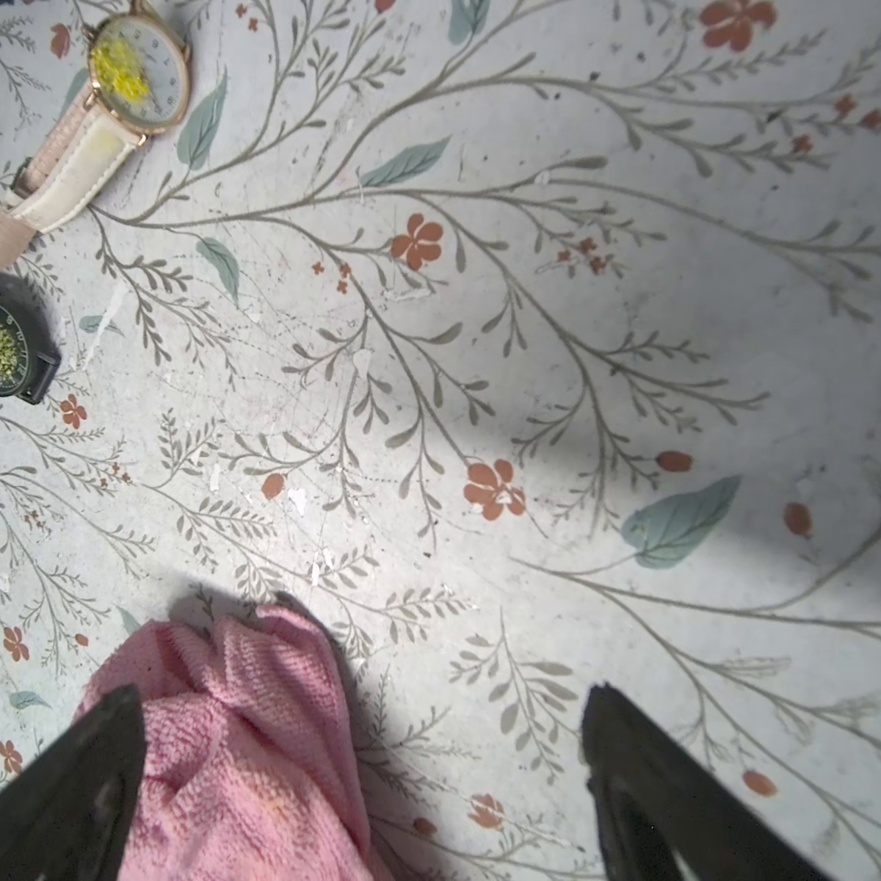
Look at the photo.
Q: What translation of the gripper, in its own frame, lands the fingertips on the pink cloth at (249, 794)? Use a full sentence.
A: To touch the pink cloth at (249, 794), the robot must shift its gripper 3.9 centimeters to the left, 7.5 centimeters down and 2.8 centimeters forward.
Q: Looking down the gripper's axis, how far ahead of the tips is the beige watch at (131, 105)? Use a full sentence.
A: In the pointing direction, the distance still to close between the jaws and the beige watch at (131, 105) is 13.4 centimeters.
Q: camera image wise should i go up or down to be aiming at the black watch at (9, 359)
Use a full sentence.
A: Aiming the end effector at the black watch at (9, 359) requires, in the camera image, a move up.
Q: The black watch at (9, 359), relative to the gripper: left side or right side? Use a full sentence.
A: The lateral correction needed for the black watch at (9, 359) is to the left.
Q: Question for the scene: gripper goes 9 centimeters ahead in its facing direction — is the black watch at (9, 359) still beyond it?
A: yes
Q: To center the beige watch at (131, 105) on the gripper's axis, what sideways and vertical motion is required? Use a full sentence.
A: It's 8.3 centimeters to the left and 10.6 centimeters up in the gripper's frame.
